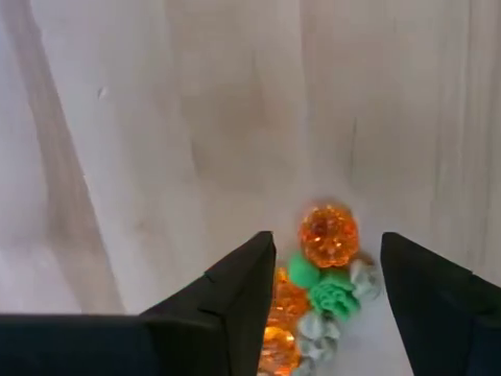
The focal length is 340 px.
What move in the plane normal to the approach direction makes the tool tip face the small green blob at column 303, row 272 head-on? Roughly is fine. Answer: 0.01 metres left, 0.02 metres down.
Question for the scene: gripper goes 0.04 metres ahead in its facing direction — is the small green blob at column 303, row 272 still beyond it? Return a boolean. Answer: False
